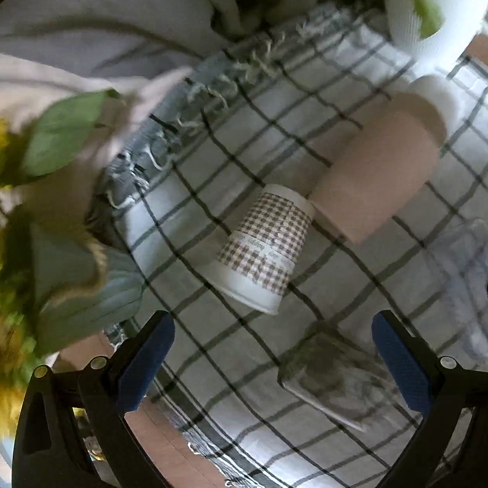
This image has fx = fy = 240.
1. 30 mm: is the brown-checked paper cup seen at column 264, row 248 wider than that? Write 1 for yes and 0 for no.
1
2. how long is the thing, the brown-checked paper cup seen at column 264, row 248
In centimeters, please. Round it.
about 10 cm
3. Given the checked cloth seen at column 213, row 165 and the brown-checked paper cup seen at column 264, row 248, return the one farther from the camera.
the checked cloth
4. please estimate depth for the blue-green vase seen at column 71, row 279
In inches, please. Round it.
about 6 in
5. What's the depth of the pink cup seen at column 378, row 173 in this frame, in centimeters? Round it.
about 16 cm
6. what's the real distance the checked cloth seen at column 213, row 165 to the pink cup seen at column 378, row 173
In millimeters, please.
about 185 mm
